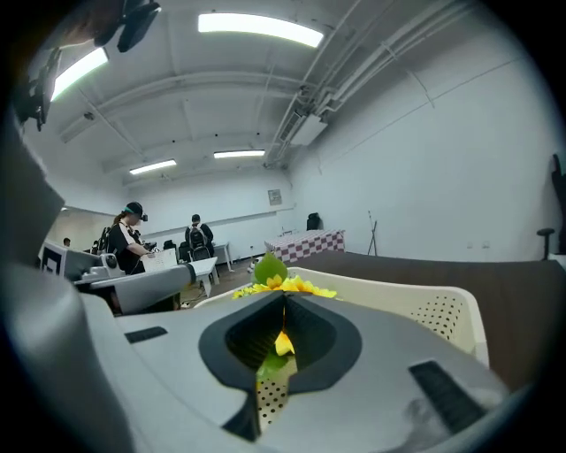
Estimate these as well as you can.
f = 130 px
Question: Tell me how far into the scene the surface at column 379, row 142 sits, measured from the camera. Write numbers in words.
Answer: one hundred fifty-eight centimetres

Question: Along the camera's optical axis, how much farther is the surface at column 202, row 192 than the surface at column 368, row 140? Write numbers in words.
Answer: one hundred ninety-five centimetres

Question: I want to know how far the surface at column 328, row 133 is from the camera. Write numbers in words.
Answer: two hundred forty-seven centimetres

Question: Depth check: is the surface at column 341, row 218 in front of the surface at column 178, row 254 from the camera's point of view?
Answer: yep

Question: What's the camera's distance to the surface at column 180, row 247? Write numbers in words.
Answer: three hundred twenty-four centimetres

Question: Judging from the image, how far is the surface at column 341, row 218 from the surface at column 328, row 133? Write numbers in words.
Answer: one hundred eighty-nine centimetres

